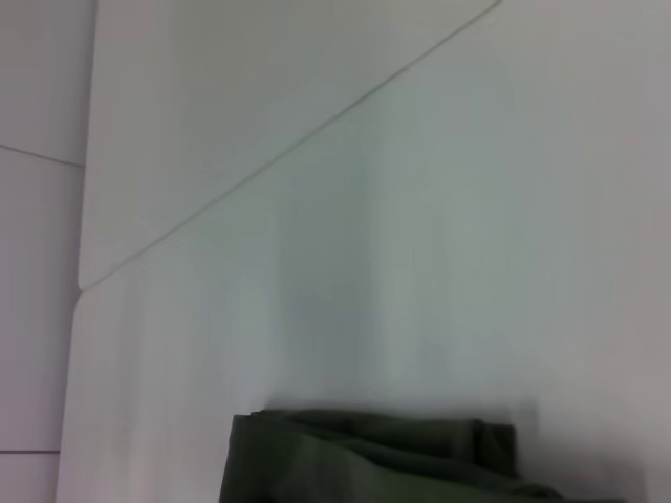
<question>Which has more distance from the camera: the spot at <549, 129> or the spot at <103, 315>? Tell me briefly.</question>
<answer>The spot at <103, 315>, it's more distant.</answer>
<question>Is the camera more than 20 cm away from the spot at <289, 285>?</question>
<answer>Yes.</answer>
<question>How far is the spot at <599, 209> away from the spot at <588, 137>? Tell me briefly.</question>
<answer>It's about 3.5 cm.</answer>
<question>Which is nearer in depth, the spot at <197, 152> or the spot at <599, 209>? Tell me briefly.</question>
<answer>The spot at <599, 209>, I think.</answer>
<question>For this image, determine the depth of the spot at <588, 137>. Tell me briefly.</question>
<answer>It's about 29.6 cm away.</answer>
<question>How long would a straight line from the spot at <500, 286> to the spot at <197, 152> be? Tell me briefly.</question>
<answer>About 40.3 cm apart.</answer>
